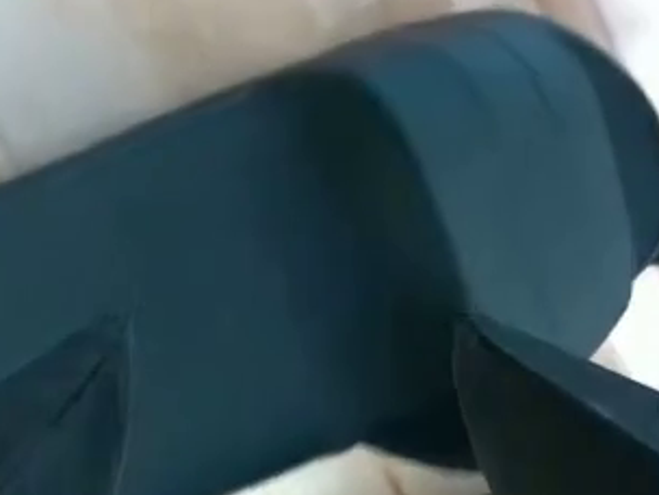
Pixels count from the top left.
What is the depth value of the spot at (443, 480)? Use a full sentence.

The range from the camera to the spot at (443, 480) is 223mm.

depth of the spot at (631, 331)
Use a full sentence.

In camera coordinates, the spot at (631, 331) has a depth of 264mm.

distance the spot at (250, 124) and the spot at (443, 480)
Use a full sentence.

As the crow flies, the spot at (250, 124) to the spot at (443, 480) is 128mm.

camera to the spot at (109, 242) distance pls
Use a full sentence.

In this image, the depth of the spot at (109, 242) is roughly 150mm.

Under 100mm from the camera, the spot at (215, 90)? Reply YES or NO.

NO

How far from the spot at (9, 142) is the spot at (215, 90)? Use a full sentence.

The segment joining the spot at (215, 90) and the spot at (9, 142) has a length of 52mm.

